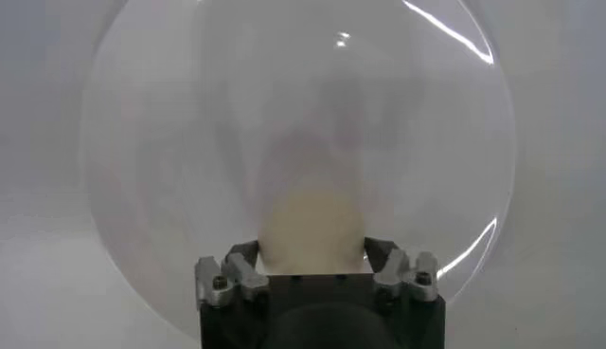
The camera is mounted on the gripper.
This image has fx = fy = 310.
distance from the surface at (212, 142) to the surface at (155, 264) is roughly 102 mm
In this image, the depth of the surface at (488, 50) is roughly 254 mm.
The range from the camera to the surface at (212, 142) is 243 mm.
Checking the surface at (582, 37) against the surface at (307, 269), the farther from the camera turns out to be the surface at (582, 37).
The surface at (91, 245) lies at roughly 244 mm from the camera.
